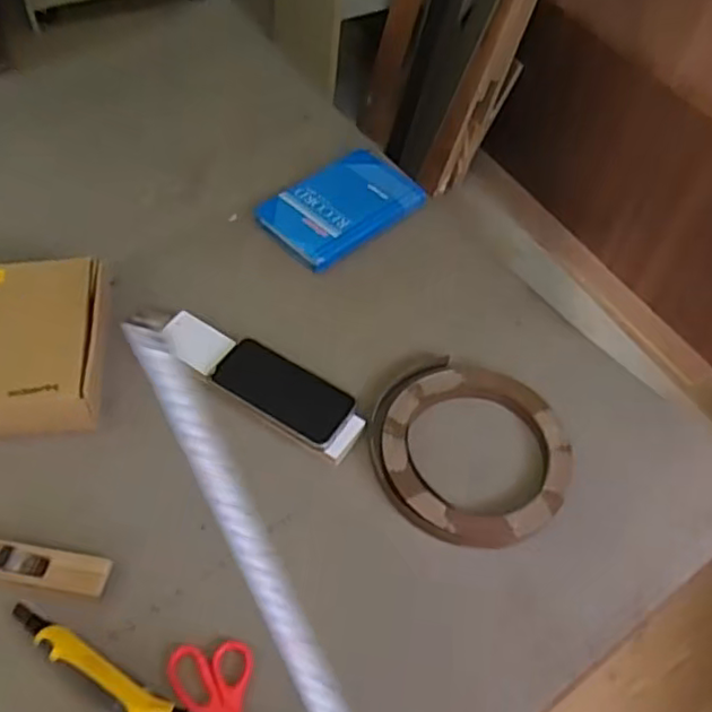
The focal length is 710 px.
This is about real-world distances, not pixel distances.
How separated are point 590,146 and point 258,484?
1391 millimetres

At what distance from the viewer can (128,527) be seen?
721 millimetres

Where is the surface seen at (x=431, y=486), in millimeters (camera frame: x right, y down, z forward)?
(81, 141, 770)

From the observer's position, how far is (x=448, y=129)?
5.904ft

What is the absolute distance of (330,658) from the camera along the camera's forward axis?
0.747 meters

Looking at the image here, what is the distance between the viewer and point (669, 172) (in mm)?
1631

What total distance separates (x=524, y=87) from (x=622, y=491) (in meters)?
1.315

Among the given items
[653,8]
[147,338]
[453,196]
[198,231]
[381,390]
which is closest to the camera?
[147,338]

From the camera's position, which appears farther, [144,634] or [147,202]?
[147,202]

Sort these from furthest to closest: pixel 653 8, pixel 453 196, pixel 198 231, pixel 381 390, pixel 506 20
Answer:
pixel 453 196 > pixel 506 20 > pixel 653 8 > pixel 198 231 > pixel 381 390

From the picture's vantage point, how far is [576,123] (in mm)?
1775

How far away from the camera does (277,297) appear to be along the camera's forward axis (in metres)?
0.937

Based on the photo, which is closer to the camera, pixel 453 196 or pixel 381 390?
pixel 381 390

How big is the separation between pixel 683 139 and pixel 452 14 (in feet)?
1.964

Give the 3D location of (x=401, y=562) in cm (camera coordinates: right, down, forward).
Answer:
(4.9, 22.3, 76.9)

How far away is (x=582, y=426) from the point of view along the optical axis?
2.666 feet

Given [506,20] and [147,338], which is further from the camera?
[506,20]

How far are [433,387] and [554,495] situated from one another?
182 millimetres

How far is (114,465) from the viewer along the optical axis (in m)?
0.740

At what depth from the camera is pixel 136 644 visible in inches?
25.91

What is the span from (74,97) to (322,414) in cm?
67.6

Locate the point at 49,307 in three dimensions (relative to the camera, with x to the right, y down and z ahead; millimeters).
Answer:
(-346, -54, 803)

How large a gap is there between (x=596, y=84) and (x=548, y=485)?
50.30 inches
